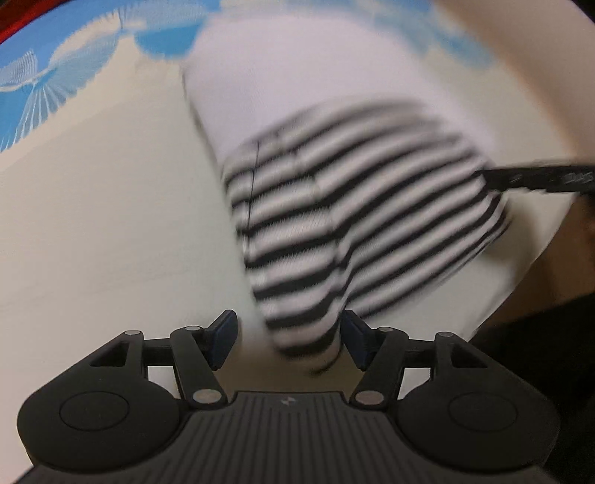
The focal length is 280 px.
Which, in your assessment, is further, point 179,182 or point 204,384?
point 179,182

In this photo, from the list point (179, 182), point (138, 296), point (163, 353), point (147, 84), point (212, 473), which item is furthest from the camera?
point (147, 84)

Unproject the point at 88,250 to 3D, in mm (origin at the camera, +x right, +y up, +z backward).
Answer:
(-142, -1, -153)

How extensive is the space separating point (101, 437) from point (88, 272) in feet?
0.49

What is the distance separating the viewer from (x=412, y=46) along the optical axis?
35.1cm

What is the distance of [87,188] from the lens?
0.17m

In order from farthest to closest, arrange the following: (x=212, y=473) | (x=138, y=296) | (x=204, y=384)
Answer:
(x=138, y=296)
(x=204, y=384)
(x=212, y=473)

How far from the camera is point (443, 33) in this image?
1.414 feet

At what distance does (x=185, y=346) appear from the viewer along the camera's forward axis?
0.09 m

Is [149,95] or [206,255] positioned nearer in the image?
[206,255]

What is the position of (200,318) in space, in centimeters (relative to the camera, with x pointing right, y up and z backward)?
(-5.6, -4.2, -15.5)

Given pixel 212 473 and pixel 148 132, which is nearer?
pixel 212 473

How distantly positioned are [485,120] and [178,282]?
0.46m

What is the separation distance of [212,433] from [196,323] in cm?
11.5

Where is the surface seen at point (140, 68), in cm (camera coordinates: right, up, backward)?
(-16.7, 19.6, -21.9)

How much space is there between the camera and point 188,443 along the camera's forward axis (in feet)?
0.14

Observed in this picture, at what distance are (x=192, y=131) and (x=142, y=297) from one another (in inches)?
5.32

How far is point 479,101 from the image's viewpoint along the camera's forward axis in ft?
1.11

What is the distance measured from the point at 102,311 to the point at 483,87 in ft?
2.10

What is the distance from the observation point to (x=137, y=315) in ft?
0.49

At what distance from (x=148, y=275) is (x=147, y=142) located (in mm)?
111

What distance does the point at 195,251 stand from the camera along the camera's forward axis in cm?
16.5

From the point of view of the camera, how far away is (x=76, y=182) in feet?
0.55
